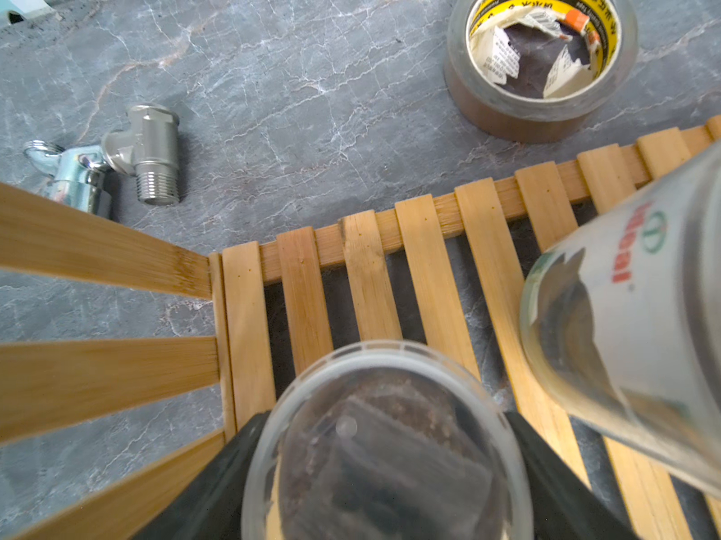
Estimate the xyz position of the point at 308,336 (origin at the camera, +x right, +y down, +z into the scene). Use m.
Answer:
(-0.024, 0.030, 0.150)

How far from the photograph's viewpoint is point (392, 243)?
0.155m

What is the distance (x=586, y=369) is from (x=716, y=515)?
0.109 meters

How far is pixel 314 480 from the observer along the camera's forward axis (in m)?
0.073

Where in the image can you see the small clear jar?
(381, 471)

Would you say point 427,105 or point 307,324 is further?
point 427,105

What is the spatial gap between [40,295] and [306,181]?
175 millimetres

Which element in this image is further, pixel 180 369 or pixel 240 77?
pixel 240 77

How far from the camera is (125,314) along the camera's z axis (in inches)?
7.40

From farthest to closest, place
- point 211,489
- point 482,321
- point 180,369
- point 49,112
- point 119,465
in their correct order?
point 49,112 → point 119,465 → point 482,321 → point 180,369 → point 211,489

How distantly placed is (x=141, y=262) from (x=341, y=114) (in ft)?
0.435

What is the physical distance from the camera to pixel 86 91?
22.2 cm

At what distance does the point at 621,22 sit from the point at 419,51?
110 mm

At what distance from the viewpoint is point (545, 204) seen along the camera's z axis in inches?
5.54

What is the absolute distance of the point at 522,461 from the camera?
0.075m

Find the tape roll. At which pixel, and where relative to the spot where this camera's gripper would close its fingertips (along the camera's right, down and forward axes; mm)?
(539,60), offset (96, -161, 67)

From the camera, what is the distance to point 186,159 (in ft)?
0.655

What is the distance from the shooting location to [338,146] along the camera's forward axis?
18.5 centimetres

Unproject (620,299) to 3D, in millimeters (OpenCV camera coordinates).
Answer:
(58, 6, 63)
